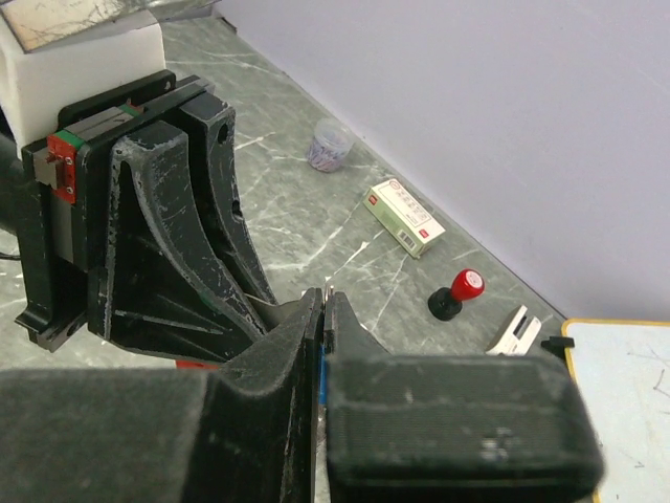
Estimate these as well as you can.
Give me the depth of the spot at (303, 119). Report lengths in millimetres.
Depth: 666 millimeters.
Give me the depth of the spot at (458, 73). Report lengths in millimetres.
Depth: 571 millimeters.
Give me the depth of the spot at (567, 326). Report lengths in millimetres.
Depth: 574 millimeters.
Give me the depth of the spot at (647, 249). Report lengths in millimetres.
Depth: 542 millimeters.
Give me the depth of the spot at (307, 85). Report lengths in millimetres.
Depth: 727 millimeters.
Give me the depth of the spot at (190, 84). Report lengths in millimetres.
Depth: 154 millimeters.
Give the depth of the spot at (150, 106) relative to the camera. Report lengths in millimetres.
It's roughly 133 millimeters from the lens.
